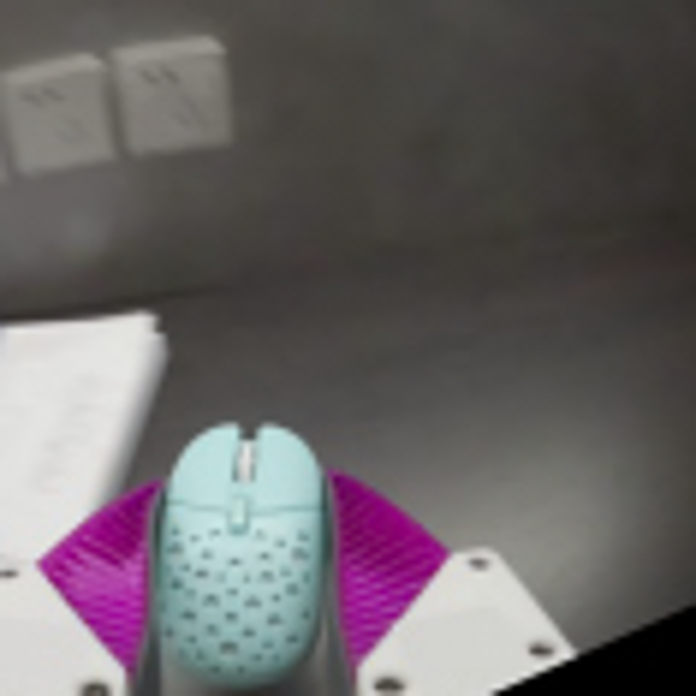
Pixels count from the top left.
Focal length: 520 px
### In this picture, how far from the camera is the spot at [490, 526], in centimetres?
28.6

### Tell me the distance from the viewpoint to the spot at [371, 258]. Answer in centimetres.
53.8

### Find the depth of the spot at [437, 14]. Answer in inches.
16.1

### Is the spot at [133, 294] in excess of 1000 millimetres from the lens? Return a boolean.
False

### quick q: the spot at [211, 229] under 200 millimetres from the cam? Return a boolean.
False

